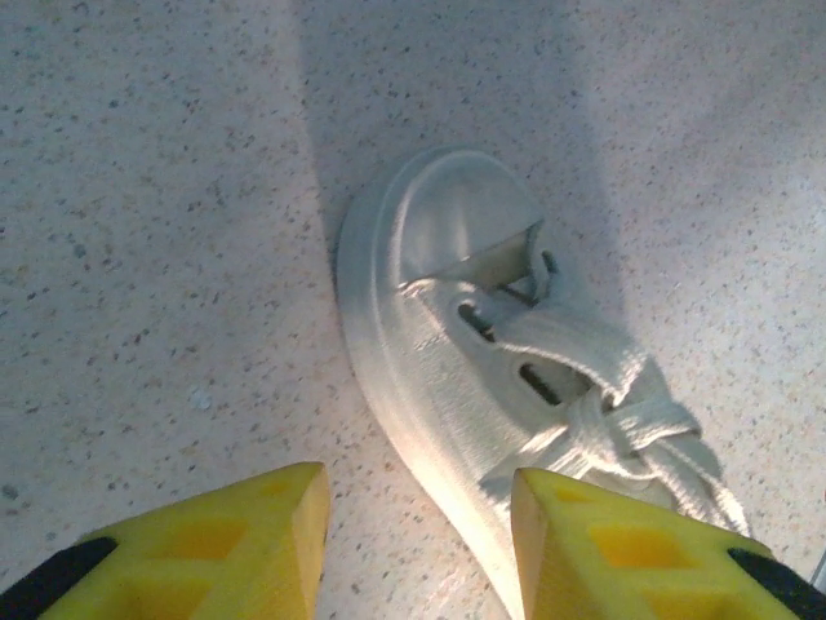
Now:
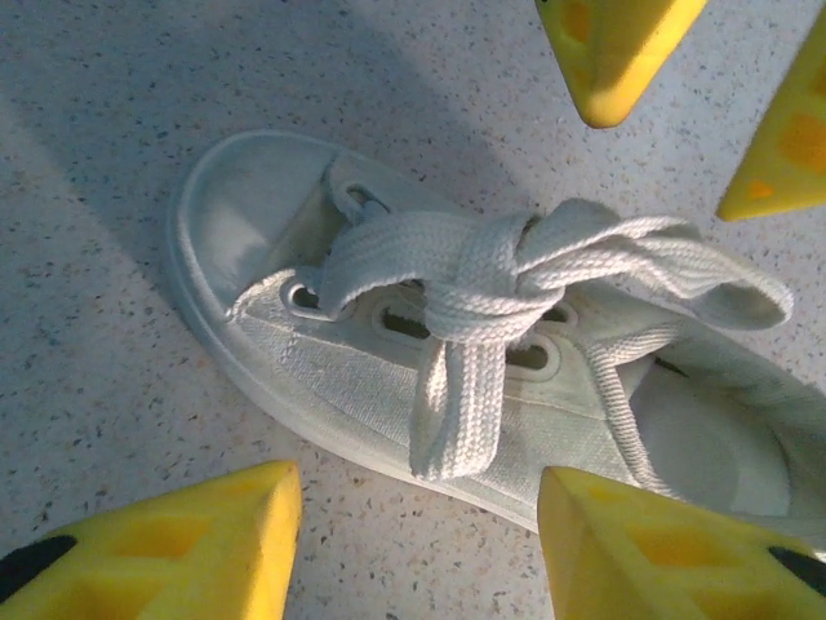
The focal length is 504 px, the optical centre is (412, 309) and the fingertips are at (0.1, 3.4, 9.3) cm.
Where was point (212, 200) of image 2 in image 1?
[442, 193]
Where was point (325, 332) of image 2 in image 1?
[467, 349]
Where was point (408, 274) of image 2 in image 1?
[586, 369]
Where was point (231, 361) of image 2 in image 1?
[375, 321]
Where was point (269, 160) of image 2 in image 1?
[497, 191]
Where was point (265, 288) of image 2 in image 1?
[443, 286]
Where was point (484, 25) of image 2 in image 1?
[666, 175]
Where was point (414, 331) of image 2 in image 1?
[544, 395]
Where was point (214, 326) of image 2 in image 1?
[384, 288]
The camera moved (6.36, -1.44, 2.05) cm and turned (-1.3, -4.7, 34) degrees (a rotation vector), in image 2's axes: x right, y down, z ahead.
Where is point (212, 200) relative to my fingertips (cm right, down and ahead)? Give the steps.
In image 1: (442, 193)
Lens distortion: small
Without the rotation = (442, 193) rotated by (1.3, 4.7, -34) degrees = (407, 172)
Shift in x = 407 − 212 = 195 px
Pixels from centre = 407 − 412 = -5 px
Depth = (focal length × move right − pixels from centre × move ahead) ÷ shift = (504 × 6.36 − (-5) × 2.05) ÷ 195 = (3205.44 − (-10.25)) ÷ 195 = 3215.69 ÷ 195 = 16.5 cm
Right of the camera = (x − centre x) × depth ÷ focal length = (212 − 412) × 16.5 ÷ 504 = -6.5 cm
Down from the camera = (y − centre y) × depth ÷ focal length = (200 − 309) × 16.5 ÷ 504 = -3.6 cm
Offset = (right, down, depth) − fingertips = (-6.5, -3.6, 16.5) − (0.1, 3.4, 9.3) = (-6.6, -7.0, 7.2) cm
Between the fingers? no
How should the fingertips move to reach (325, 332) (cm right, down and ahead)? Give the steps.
In image 1: (467, 349)
Lens distortion: small
Without the rotation = (467, 349) rotated by (1.3, 4.7, -34) degrees = (517, 289)
Shift in x = 517 − 325 = 192 px
Pixels from centre = 517 − 412 = 105 px
Depth = (focal length × move right − pixels from centre × move ahead) ÷ shift = (504 × 6.36 − 105 × 2.05) ÷ 192 = (3205.44 − 215.25) ÷ 192 = 2990.19 ÷ 192 = 15.6 cm
Right of the camera = (x − centre x) × depth ÷ focal length = (325 − 412) × 15.6 ÷ 504 = -2.7 cm
Down from the camera = (y − centre y) × depth ÷ focal length = (332 − 309) × 15.6 ÷ 504 = 0.7 cm
Offset = (right, down, depth) − fingertips = (-2.7, 0.7, 15.6) − (0.1, 3.4, 9.3) = (-2.8, -2.7, 6.3) cm
Between the fingers? no
